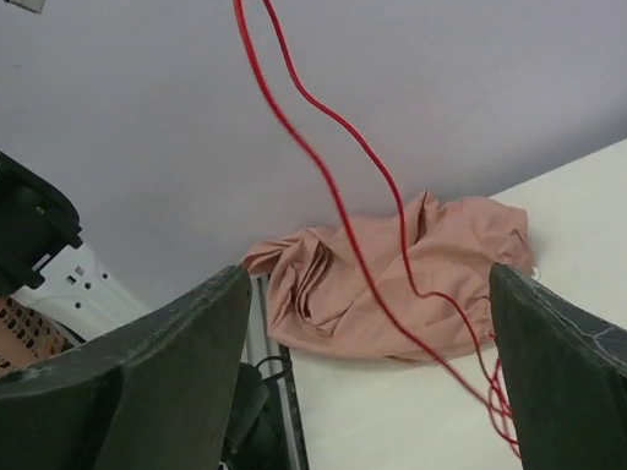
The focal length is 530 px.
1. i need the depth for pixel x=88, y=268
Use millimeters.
Looks like 492 mm.
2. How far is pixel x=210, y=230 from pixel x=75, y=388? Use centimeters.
It's about 77.8 cm.
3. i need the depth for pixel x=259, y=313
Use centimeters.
Roughly 83.5 cm from the viewpoint.
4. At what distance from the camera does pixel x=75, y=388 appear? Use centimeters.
Maybe 6.8 cm.
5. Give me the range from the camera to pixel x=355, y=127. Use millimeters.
The camera is 772 mm from pixel x=355, y=127.
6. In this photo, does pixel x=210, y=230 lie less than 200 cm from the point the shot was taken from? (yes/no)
Yes.
